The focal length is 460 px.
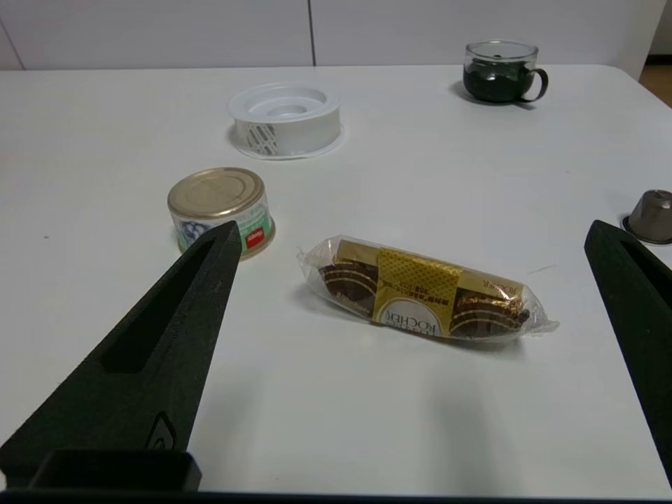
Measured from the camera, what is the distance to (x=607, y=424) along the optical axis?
222 millimetres

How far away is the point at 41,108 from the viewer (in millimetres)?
563

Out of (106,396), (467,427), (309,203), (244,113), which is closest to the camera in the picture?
(106,396)

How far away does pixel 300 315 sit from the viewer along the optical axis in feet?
0.966

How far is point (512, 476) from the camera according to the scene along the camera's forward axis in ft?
0.682

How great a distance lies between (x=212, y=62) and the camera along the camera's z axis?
2.110 feet

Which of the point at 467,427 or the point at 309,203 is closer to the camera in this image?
the point at 467,427

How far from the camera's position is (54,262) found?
351 millimetres

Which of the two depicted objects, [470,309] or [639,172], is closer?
[470,309]

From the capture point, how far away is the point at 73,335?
29.5cm

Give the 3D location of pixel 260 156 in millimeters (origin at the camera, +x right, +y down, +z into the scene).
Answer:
(-74, -94, 455)

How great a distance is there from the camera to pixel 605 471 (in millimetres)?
205

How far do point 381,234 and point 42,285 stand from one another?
9.60 inches

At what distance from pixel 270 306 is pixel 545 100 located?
42.4 cm

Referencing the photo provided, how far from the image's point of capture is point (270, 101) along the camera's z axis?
0.486 m

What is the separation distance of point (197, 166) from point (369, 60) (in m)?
0.318

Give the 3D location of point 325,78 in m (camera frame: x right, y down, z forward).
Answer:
(-0.013, -0.232, 0.608)

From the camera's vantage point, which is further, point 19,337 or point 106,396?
point 19,337

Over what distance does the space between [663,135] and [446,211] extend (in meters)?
0.277

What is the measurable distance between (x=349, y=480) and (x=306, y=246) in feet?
0.580

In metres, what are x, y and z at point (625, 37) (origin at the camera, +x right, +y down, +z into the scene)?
(0.392, -0.292, 0.583)

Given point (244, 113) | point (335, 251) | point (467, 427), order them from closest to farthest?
point (467, 427) < point (335, 251) < point (244, 113)

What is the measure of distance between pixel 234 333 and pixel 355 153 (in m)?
0.234
